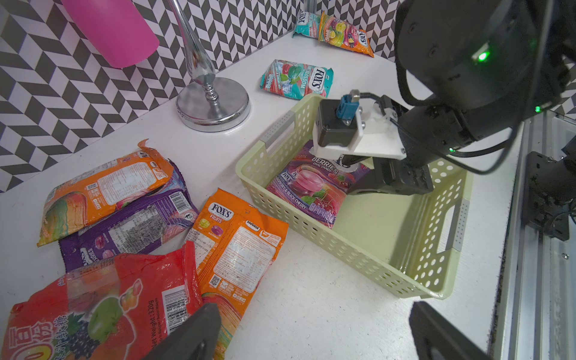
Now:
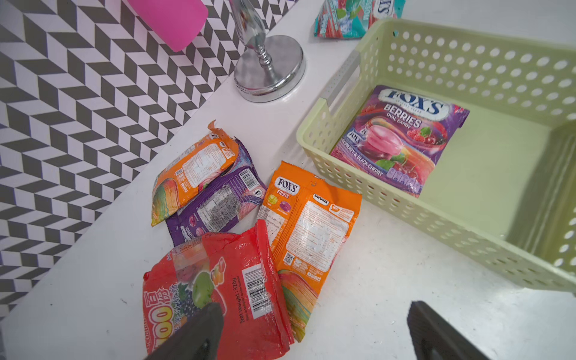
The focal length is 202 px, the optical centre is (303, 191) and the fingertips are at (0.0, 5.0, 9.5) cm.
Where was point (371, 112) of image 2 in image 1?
[302, 160]
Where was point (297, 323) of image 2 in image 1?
[217, 347]
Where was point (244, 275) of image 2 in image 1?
[164, 297]
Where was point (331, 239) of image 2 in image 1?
[258, 262]
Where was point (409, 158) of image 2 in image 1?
[328, 193]
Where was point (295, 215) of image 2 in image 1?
[226, 239]
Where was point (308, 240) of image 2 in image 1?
[237, 263]
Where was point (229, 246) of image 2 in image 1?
[149, 267]
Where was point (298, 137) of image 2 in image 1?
[236, 169]
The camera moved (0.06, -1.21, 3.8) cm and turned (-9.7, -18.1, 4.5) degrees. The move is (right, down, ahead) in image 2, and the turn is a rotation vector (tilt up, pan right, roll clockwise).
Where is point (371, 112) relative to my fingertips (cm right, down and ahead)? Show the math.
In image 1: (302, 160)
Lens distortion: small
With the camera's turn undone = (302, 160) rotated by (9.7, 18.1, -4.5) degrees = (365, 118)
Disparity in x = 365 - 371 = -6 px, too small to triangulate
Depth: about 28.3 cm
Right of the camera: about 9.5 cm
Down from the camera: about -10.5 cm
From the fingertips = (right, down, depth) - fingertips = (9.5, -10.5, 28.3) - (0.0, 5.0, 9.5) = (9.5, -15.5, 18.8) cm
Between the fingers? no
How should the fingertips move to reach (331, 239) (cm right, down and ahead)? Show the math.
In image 1: (258, 262)
Lens distortion: small, but non-square pixels can throw off triangulation
Depth: about 24.6 cm
Right of the camera: about 3.3 cm
Down from the camera: about 5.5 cm
From the fingertips = (right, down, depth) - fingertips = (3.3, 5.5, 24.6) - (0.0, 5.0, 9.5) = (3.3, 0.5, 15.1) cm
Between the fingers? no
